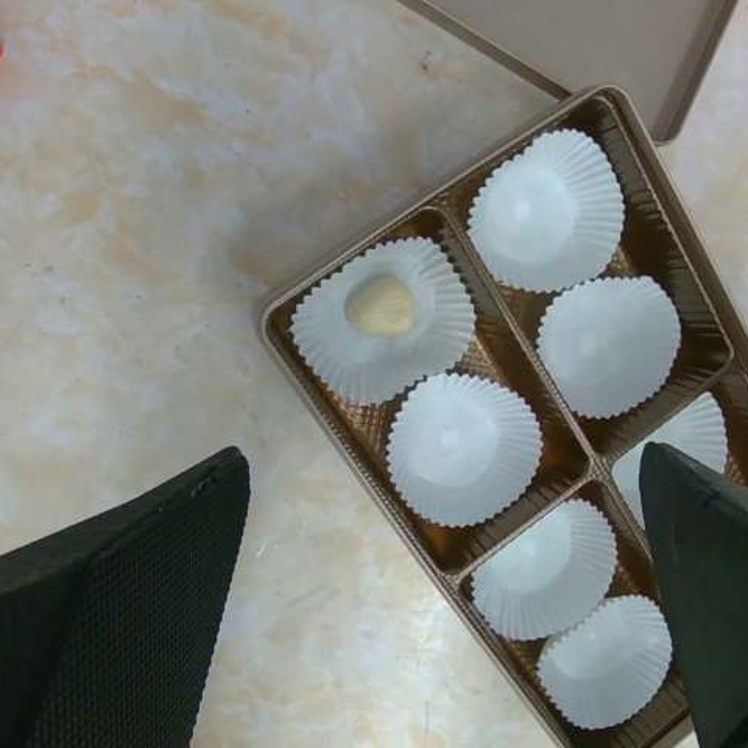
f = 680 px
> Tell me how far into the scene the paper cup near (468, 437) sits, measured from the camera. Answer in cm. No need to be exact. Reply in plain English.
The paper cup near (468, 437) appears at a camera distance of 34 cm.
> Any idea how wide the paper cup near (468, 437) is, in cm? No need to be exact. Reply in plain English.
Width-wise, the paper cup near (468, 437) comes in at 8 cm.
